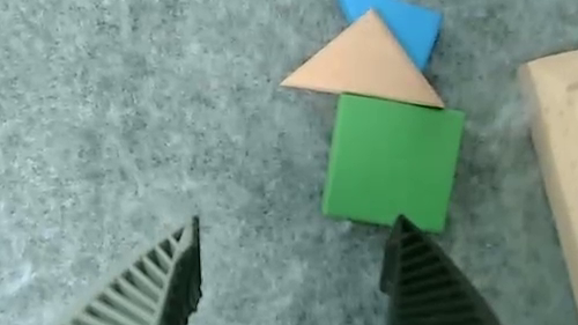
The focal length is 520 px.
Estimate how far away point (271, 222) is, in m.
0.147
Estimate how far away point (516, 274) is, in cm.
14.2
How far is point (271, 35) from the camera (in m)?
0.151
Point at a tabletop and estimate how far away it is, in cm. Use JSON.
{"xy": [64, 54], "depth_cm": 15.5}
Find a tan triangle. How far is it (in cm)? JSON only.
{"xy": [363, 61], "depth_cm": 13.4}
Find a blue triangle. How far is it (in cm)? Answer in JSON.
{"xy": [405, 15], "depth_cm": 14.2}
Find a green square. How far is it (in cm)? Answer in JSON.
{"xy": [395, 160], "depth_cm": 13.4}
